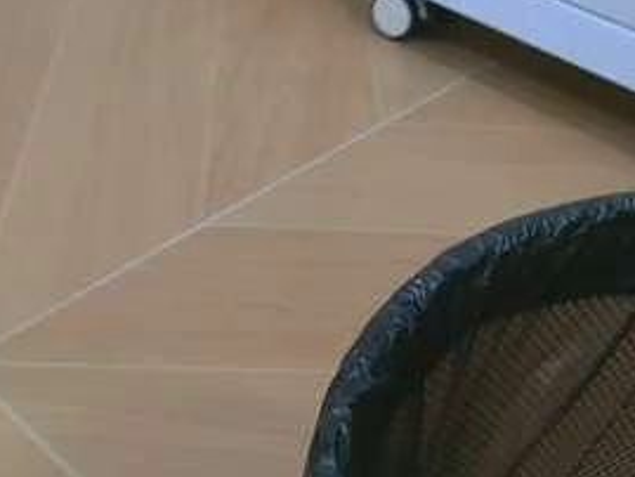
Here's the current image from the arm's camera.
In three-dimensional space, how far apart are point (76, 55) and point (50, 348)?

They're about 35.8cm apart.

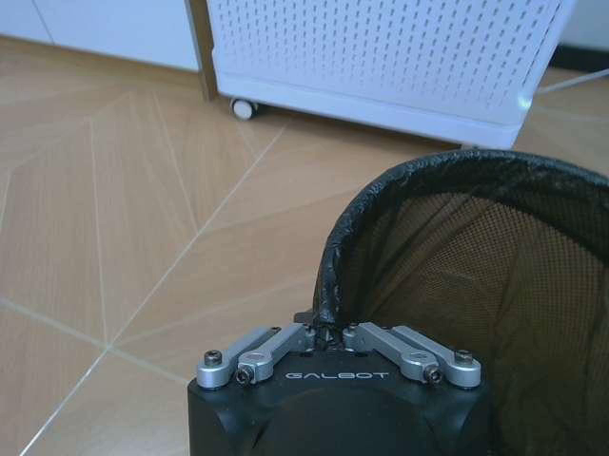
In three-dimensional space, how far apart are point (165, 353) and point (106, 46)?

They're about 73.3cm apart.

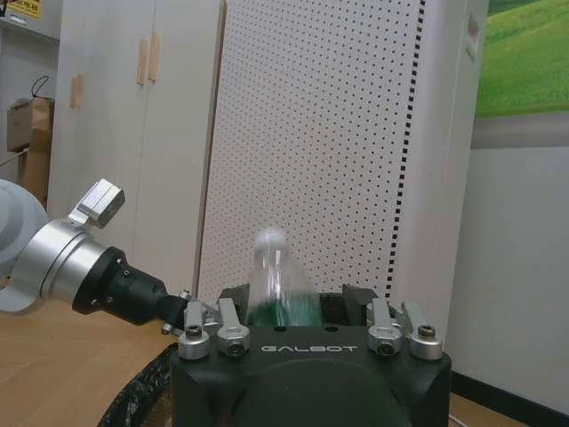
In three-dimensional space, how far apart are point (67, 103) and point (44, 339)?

They're about 124.8cm apart.

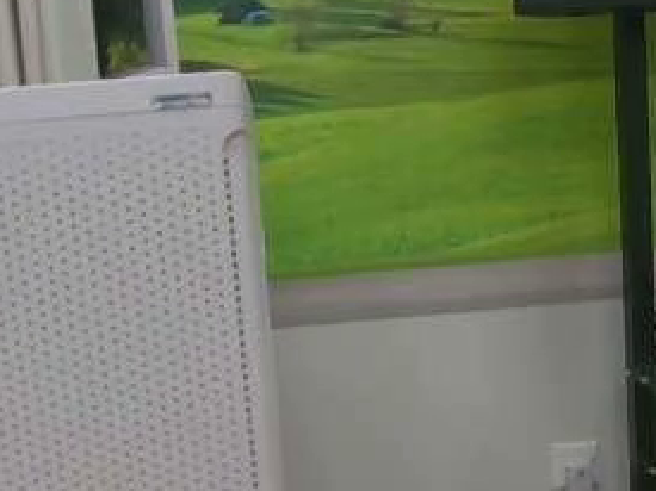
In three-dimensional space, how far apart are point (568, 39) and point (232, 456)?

They're about 96.5cm apart.

